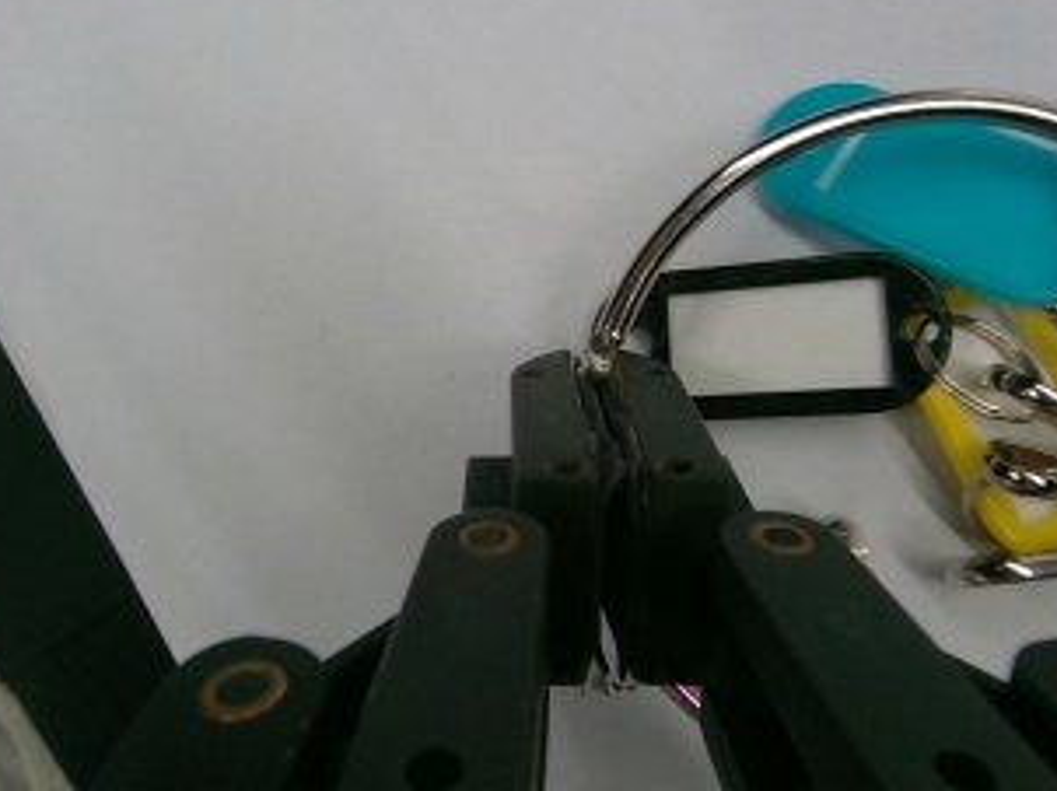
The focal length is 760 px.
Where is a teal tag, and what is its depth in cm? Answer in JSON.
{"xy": [953, 194], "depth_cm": 10.5}
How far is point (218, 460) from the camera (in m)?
0.129
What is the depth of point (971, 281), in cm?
10.3
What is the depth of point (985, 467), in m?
0.102
